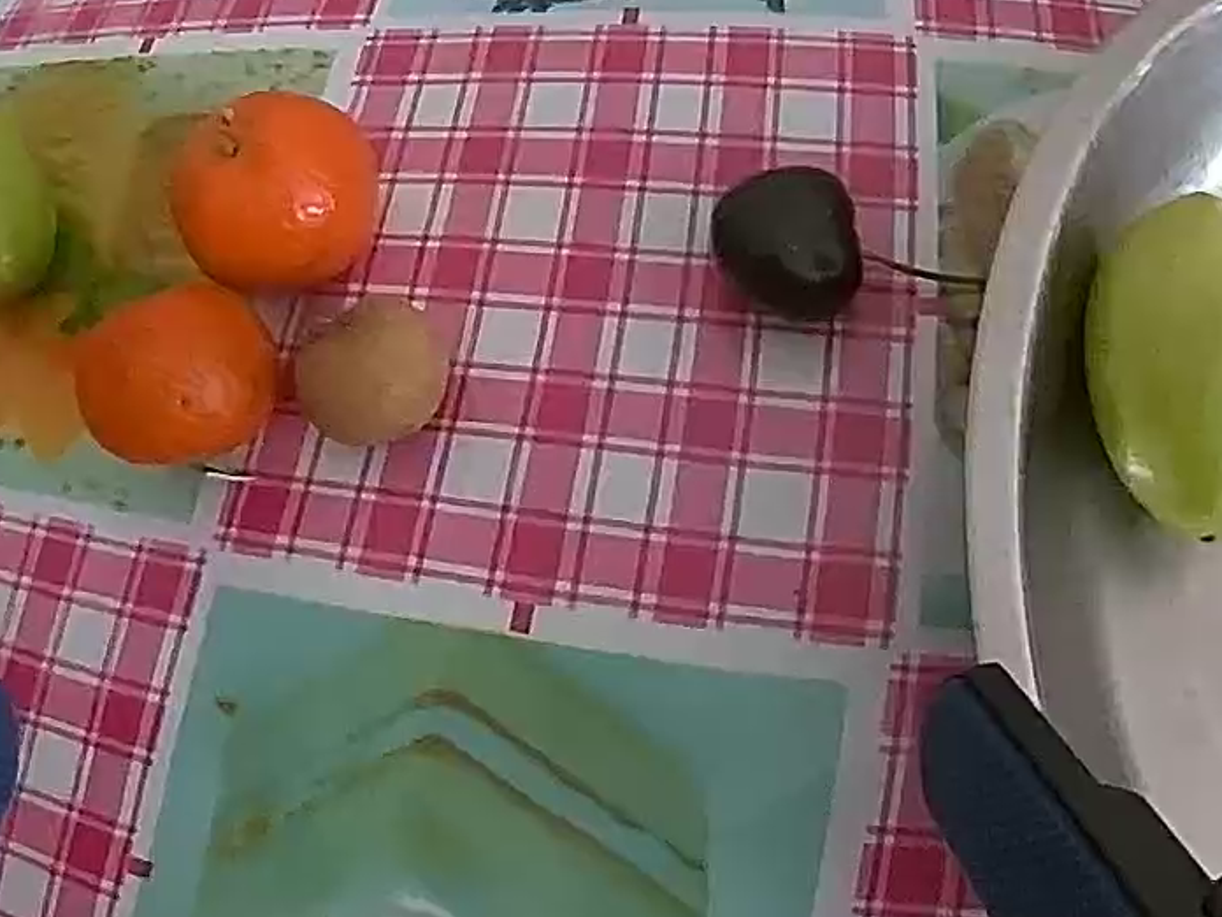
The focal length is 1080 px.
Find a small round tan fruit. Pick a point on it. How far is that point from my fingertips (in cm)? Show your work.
Where the fingertips would meet: pixel (469, 660), depth ~ 12.9 cm
Small round tan fruit: pixel (373, 373), depth ~ 17.9 cm
Forward = object depth - fingertip depth = 17.9 - 12.9 = 5.0 cm
Right of the fingertips ~ -1.6 cm
Down from the fingertips ~ -3.5 cm
Distance = sqrt(forward**2 + right**2 + down**2) = sqrt(5.0**2 + (-1.6)**2 + (-3.5)**2) = 6.3 cm
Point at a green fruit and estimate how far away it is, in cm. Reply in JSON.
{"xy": [1191, 334], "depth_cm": 13.2}
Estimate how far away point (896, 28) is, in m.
0.203
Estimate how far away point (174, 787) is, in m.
0.178
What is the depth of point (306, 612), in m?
0.186
